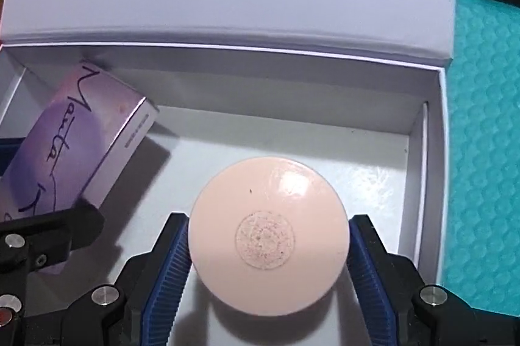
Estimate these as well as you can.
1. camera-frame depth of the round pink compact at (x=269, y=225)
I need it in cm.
Approximately 10.5cm
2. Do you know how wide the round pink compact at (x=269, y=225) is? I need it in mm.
Approximately 47mm
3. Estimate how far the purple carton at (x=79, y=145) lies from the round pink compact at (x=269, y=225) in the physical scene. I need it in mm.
Approximately 90mm
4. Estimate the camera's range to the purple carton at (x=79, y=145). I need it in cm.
Approximately 14.3cm
